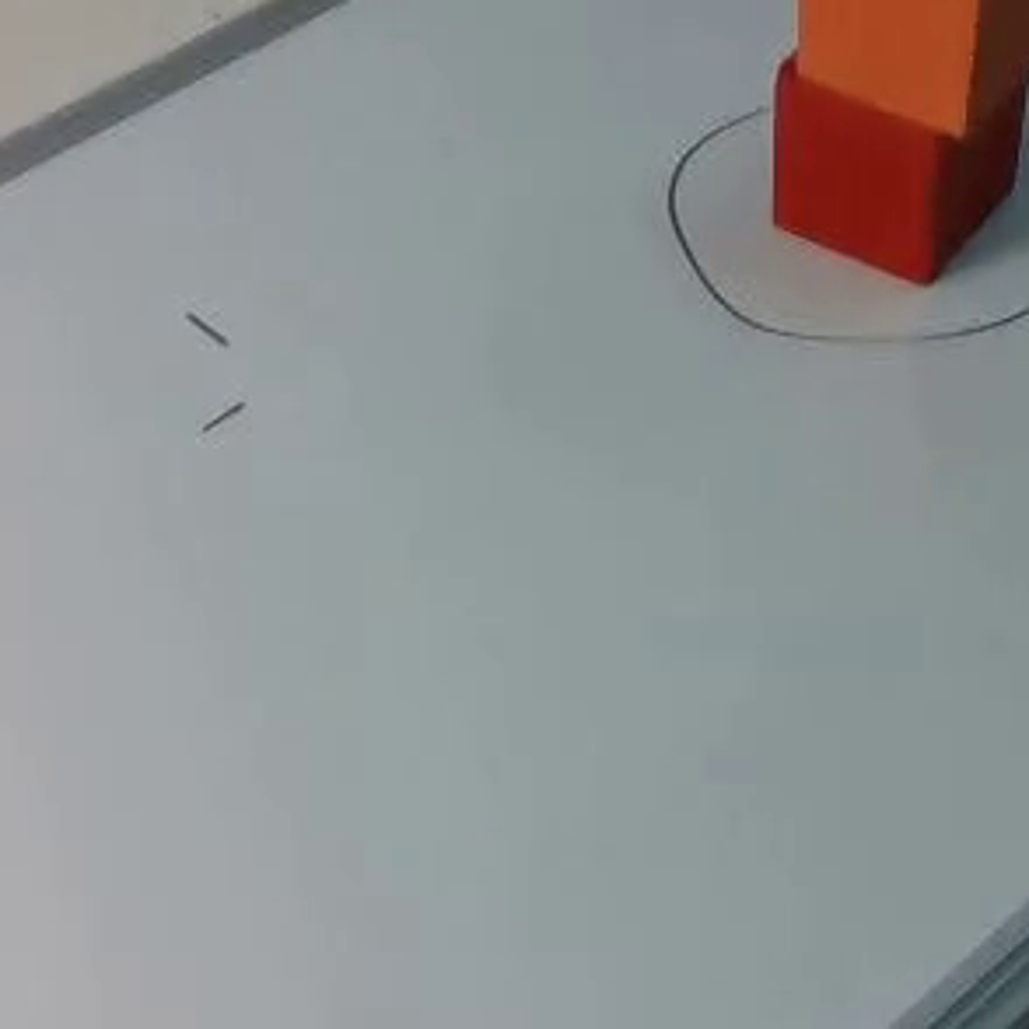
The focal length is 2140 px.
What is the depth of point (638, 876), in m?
0.46
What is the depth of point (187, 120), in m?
0.63
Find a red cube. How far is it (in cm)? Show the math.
Location: (890, 190)
Edges: (775, 161), (1008, 186)
Span in pixels = sqrt((1008 - 775)^2 + (186 - 161)^2) = 234 px
Physical span: about 6.5 cm
Depth = focal length * physical span / span in pixels = 2140 * 6.5 / 234 = 59.4 cm
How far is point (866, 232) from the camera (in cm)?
57.0
